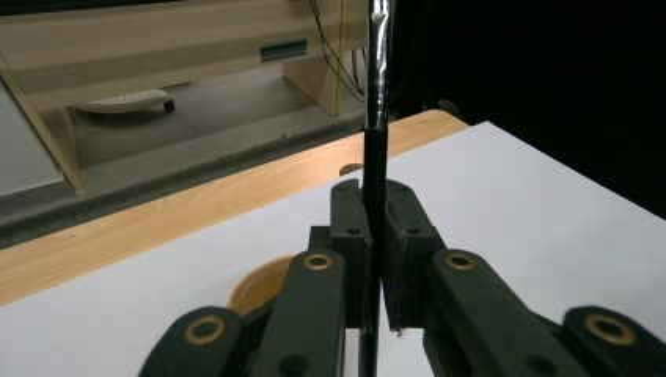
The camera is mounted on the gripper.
Prompt: Compute the depth of point (104, 41) in camera coordinates. I need it in m. Tell me briefly.
Response: 1.08 m or so.

Prompt: Which object has the greater depth, point (181, 71) or point (112, 30)? Answer in a sentence.
Response: I'd go with point (181, 71).

Prompt: Work out how far point (219, 172) is from the camera's viewpoint. I need it in m. Tell me briefly.
Response: Somewhere near 1.41 m.

Prompt: In terms of depth, which comes first from the camera: point (404, 90) or point (281, 126)? Answer in a sentence.
Response: Pretty sure it's point (404, 90).

Prompt: What's the distance from my viewpoint to point (310, 73)? I need it in m. Tell me briefly.
Response: Somewhere near 1.81 m.

Prompt: Estimate the true distance between point (112, 30) and point (219, 172). I need it in m. Tell me briefly.
Response: Looks like 0.60 m.

